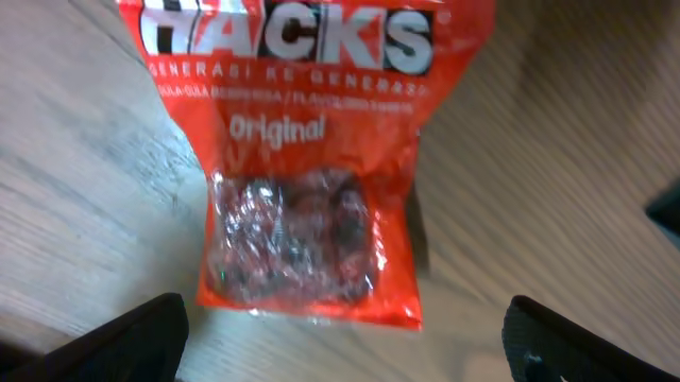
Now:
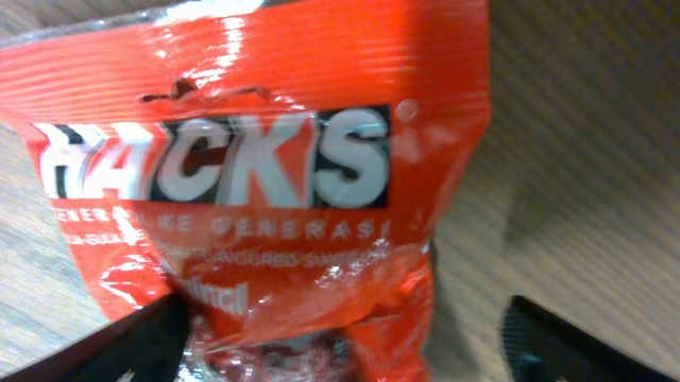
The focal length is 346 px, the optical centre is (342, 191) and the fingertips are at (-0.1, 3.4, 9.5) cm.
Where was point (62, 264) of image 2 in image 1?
[107, 144]
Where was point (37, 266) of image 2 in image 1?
[86, 145]
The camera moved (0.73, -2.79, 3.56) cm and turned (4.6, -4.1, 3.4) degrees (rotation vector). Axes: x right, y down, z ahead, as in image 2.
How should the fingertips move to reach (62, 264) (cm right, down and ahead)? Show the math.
In image 1: (107, 144)
Lens distortion: small
With the camera's turn undone = (107, 144) rotated by (-4.6, 4.1, -3.4) degrees = (141, 186)
Disparity in x = 141 − 62 = 79 px
Pixels from centre = 141 − 342 = -201 px
Depth = (focal length × move right − pixels from centre × move ahead) ÷ disparity = (346 × 0.73 − (-201) × 3.56) ÷ 79 = (252.58 − (-715.56)) ÷ 79 = 968.14 ÷ 79 = 12.3 cm
Right of the camera = (x − centre x) × depth ÷ focal length = (62 − 342) × 12.3 ÷ 346 = -10.0 cm
Down from the camera = (y − centre y) × depth ÷ focal length = (264 − 191) × 12.3 ÷ 346 = 2.6 cm
From the fingertips = (right, down, depth) − fingertips = (-10.0, 2.6, 12.3) − (-0.1, 3.4, 9.5) = (-9.9, -0.8, 2.8) cm
Between the fingers? no
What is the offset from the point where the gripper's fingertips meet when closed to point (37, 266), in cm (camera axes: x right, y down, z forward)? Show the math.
In image 1: (86, 145)
Lens distortion: small
With the camera's turn undone = (86, 145) rotated by (-4.6, 4.1, -3.4) degrees = (122, 188)
Disparity in x = 122 − 37 = 85 px
Pixels from centre = 122 − 342 = -220 px
Depth = (focal length × move right − pixels from centre × move ahead) ÷ disparity = (346 × 0.73 − (-220) × 3.56) ÷ 85 = (252.58 − (-783.2)) ÷ 85 = 1035.78 ÷ 85 = 12.2 cm
Right of the camera ≈ -10.9 cm
Down from the camera ≈ 2.7 cm
From the fingertips = (right, down, depth) − fingertips = (-10.9, 2.7, 12.2) − (-0.1, 3.4, 9.5) = (-10.8, -0.7, 2.7) cm
Between the fingers? no
